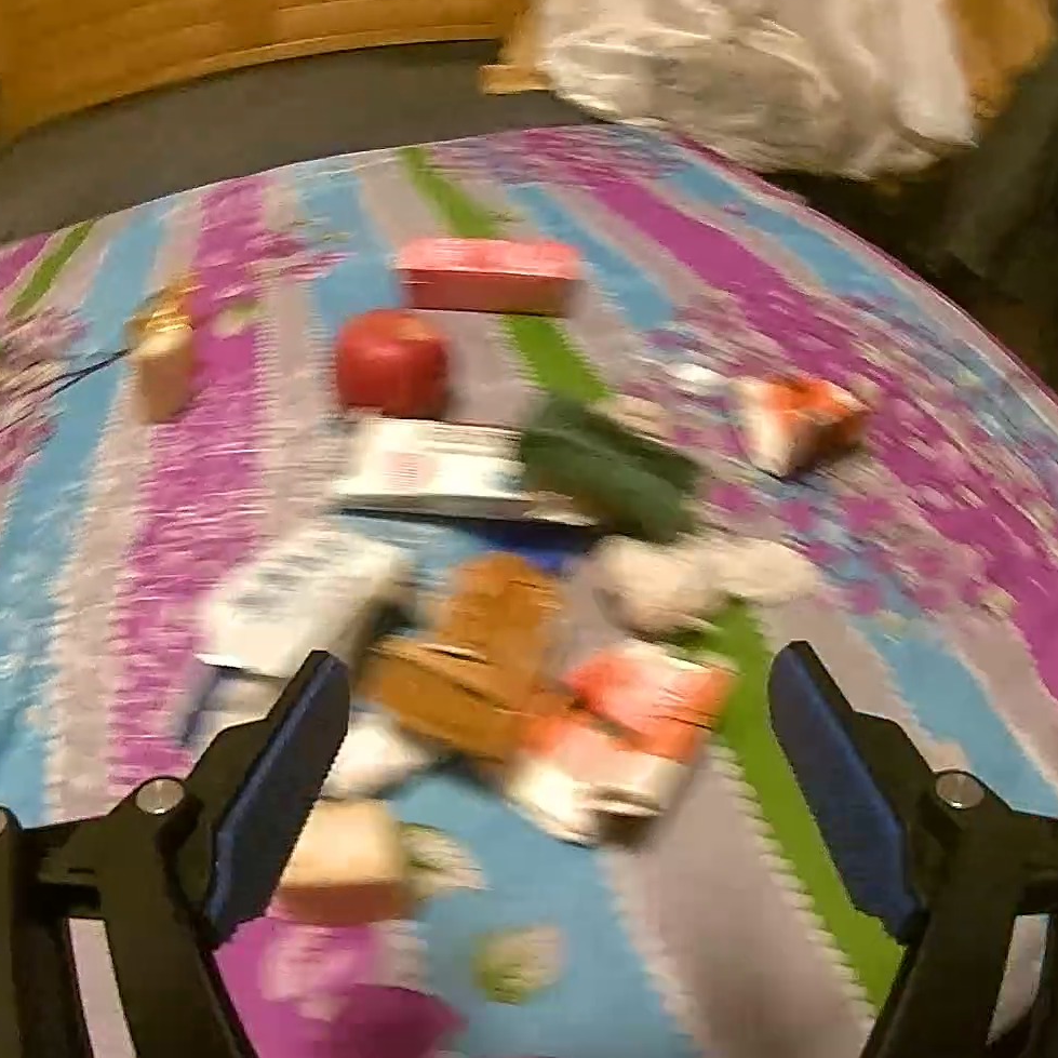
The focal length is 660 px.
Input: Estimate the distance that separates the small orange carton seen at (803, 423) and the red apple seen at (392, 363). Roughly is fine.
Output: 23 cm or so.
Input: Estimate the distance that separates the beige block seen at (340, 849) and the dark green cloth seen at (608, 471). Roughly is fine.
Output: 19 cm or so.
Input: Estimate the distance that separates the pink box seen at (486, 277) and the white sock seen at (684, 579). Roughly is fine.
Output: 30 cm or so.
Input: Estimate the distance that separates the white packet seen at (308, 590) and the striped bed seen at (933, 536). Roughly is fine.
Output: 32 cm or so.
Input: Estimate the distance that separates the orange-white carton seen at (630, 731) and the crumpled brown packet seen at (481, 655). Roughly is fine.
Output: 6 cm or so.
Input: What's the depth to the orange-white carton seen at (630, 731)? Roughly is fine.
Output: The depth is 24 cm.
